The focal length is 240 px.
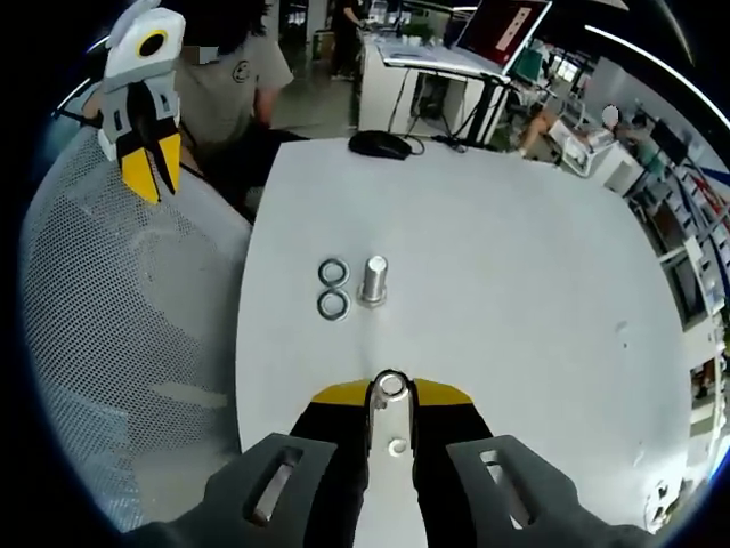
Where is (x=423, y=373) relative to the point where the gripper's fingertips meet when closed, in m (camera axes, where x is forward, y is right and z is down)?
(0.098, 0.032, 0.045)

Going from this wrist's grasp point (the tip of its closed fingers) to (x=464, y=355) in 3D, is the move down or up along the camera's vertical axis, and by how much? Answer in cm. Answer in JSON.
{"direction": "down", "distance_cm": 3.3}

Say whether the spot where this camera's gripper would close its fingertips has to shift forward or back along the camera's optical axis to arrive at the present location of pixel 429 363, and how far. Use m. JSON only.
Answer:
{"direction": "forward", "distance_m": 0.104}

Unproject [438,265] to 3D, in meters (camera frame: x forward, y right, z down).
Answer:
(0.293, 0.071, -0.010)

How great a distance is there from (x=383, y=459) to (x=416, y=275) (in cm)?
20.6

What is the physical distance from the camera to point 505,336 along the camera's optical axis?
0.254 m

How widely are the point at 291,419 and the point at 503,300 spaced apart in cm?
27.7

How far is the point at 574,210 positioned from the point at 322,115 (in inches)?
96.86

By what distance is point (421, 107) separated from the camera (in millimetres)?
2191

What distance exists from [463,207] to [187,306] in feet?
1.311

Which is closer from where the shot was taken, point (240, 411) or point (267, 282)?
point (240, 411)

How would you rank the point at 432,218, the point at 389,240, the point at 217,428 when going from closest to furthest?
the point at 217,428, the point at 389,240, the point at 432,218

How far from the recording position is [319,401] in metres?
0.083

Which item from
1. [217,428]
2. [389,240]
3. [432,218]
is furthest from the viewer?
[432,218]

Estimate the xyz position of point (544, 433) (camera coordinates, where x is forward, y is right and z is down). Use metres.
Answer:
(0.192, 0.198, 0.193)

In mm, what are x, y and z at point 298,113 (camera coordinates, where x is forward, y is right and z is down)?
(2081, -896, -1734)

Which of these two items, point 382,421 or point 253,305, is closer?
point 382,421

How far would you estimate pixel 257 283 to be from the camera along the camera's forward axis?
0.837 feet

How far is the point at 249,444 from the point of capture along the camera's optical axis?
0.545 feet

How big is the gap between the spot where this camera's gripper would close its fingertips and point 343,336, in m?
0.121

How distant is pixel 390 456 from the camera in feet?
0.594

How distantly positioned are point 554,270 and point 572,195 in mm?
317

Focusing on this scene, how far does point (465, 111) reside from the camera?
1.633 meters

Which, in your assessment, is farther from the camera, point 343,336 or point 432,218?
point 432,218

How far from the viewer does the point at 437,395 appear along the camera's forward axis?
8.9 cm

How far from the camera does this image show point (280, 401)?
0.643 ft

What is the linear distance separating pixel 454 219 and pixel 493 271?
95mm
